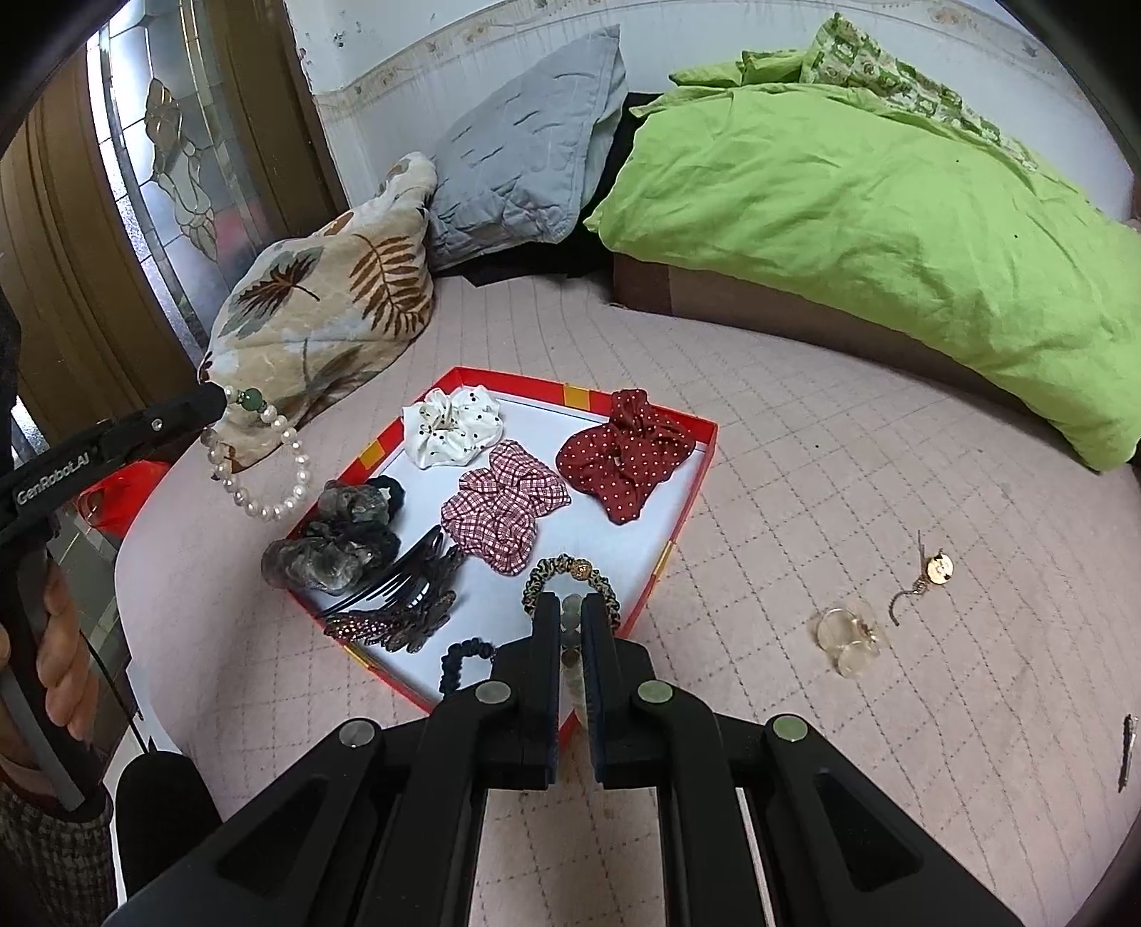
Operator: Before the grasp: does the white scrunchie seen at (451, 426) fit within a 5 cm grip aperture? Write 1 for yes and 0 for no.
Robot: 0
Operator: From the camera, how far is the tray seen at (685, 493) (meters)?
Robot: 0.304 m
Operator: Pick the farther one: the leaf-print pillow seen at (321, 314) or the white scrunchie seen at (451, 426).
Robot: the leaf-print pillow
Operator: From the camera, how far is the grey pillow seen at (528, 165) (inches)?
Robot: 16.8 in
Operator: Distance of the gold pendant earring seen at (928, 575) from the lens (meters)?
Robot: 0.220 m
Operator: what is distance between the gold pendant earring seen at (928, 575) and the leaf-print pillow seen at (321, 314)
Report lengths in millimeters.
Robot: 639 mm
